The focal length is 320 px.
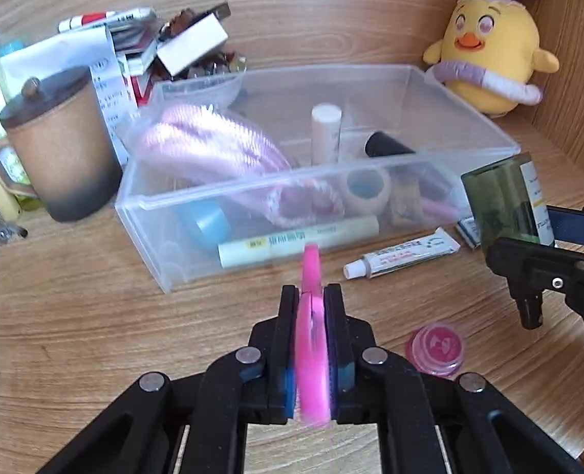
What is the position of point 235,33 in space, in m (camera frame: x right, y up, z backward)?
(-0.075, 0.252, -0.330)

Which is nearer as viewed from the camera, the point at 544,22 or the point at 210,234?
the point at 210,234

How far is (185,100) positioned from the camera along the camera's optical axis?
0.825ft

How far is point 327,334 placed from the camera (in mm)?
90

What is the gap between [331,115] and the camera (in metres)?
0.146

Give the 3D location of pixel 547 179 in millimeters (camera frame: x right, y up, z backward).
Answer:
(293, 61, -270)

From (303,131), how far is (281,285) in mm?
178

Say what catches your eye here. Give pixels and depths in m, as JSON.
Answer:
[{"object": "toy chick", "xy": [493, 54], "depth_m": 0.277}, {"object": "tube", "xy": [403, 253], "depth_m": 0.196}, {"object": "box", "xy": [462, 118], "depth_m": 0.226}, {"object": "mug", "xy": [63, 146], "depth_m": 0.184}]

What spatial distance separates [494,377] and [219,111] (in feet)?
0.689

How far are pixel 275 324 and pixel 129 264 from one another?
0.526 ft

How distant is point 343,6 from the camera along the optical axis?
0.331 metres

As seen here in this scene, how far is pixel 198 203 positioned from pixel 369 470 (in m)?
0.157

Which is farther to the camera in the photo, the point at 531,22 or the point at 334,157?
the point at 531,22

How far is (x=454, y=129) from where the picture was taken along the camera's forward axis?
240mm

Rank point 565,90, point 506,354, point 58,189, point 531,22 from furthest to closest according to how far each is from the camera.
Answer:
point 565,90
point 531,22
point 58,189
point 506,354

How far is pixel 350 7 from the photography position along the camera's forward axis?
0.334 metres

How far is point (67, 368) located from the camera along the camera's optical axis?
15.2 cm

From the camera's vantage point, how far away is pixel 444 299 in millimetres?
185
